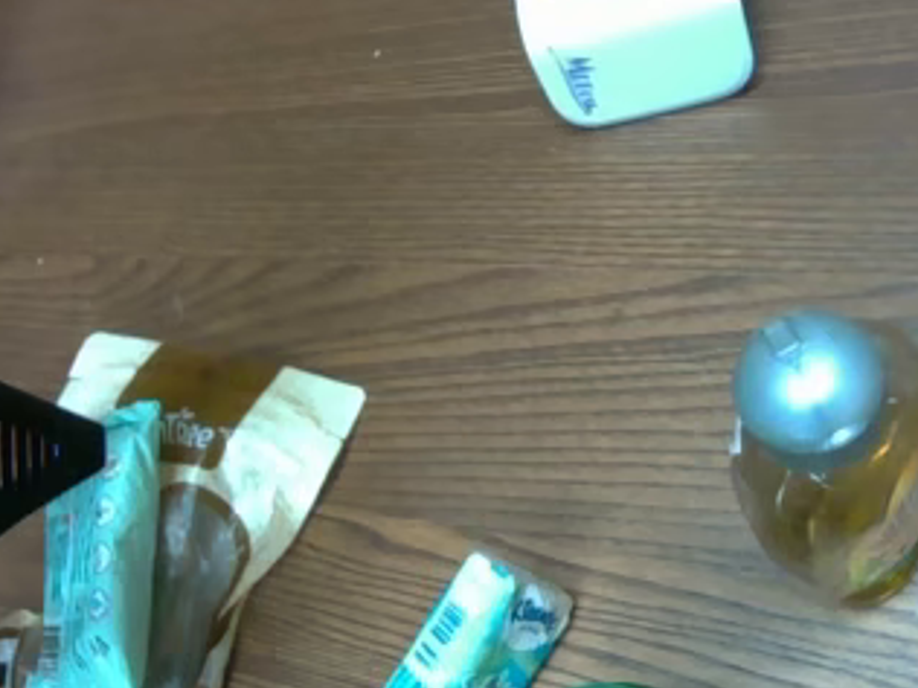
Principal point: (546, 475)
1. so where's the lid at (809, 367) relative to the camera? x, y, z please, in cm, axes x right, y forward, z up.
(5.3, 19.1, 2.2)
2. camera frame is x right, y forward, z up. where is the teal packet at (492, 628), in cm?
(-1.9, 32.9, -5.4)
